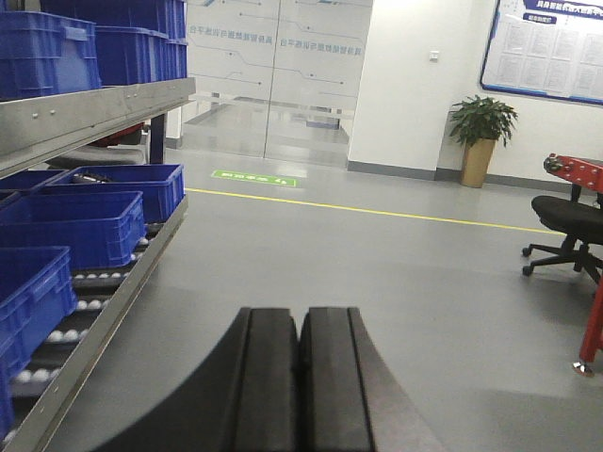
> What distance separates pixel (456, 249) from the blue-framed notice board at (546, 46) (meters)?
2.97 m
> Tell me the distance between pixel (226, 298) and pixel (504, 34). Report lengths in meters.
4.15 m
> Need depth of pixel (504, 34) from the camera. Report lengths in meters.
4.62 m
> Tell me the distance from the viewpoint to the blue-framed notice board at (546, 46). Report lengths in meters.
4.65 m
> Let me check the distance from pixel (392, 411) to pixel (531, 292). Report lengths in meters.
2.66 m
